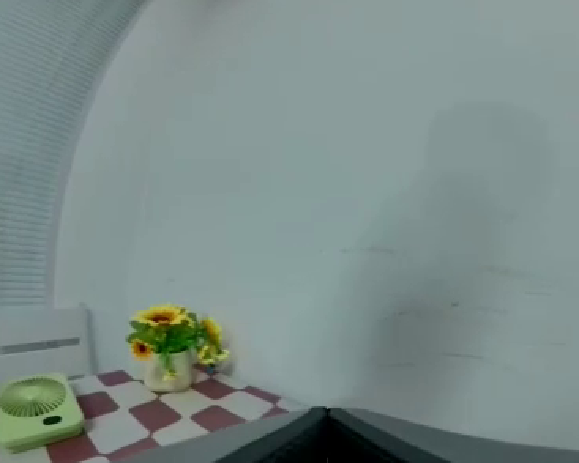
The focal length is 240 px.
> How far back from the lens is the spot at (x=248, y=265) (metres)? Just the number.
0.526
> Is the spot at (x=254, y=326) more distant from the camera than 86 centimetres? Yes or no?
No.
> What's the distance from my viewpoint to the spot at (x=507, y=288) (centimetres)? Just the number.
26.8
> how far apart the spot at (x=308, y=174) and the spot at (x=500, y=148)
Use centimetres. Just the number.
36.3
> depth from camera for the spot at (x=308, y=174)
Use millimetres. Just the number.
501
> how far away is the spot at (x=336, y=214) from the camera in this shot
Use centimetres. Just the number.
44.7
